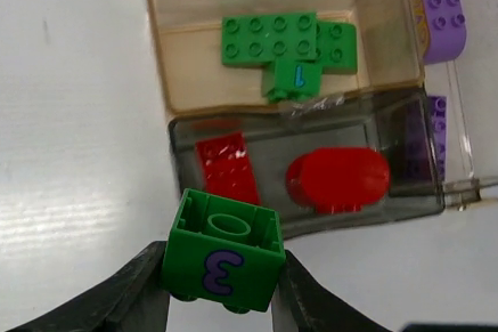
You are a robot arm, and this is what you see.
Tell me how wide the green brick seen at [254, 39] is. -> Approx. 0.031 meters.
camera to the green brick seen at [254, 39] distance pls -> Approx. 0.296 meters.
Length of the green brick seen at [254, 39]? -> Approx. 0.063 meters.
